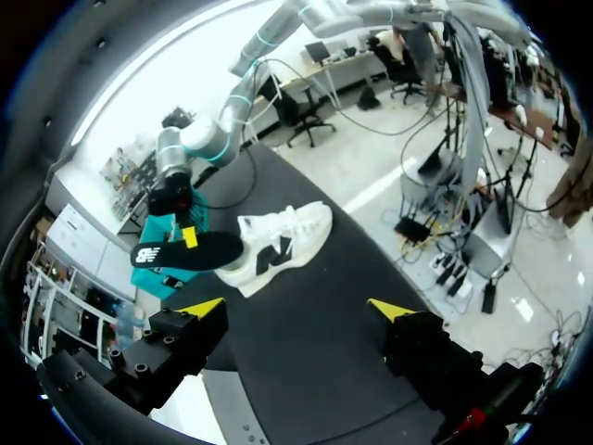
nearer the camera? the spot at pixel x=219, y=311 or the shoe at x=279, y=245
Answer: the spot at pixel x=219, y=311
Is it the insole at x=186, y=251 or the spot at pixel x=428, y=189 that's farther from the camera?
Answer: the spot at pixel x=428, y=189
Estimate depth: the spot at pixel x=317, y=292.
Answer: 14.7 inches
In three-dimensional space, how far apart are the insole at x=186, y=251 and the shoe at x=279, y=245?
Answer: 7.6 inches
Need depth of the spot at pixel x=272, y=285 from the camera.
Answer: 16.9 inches
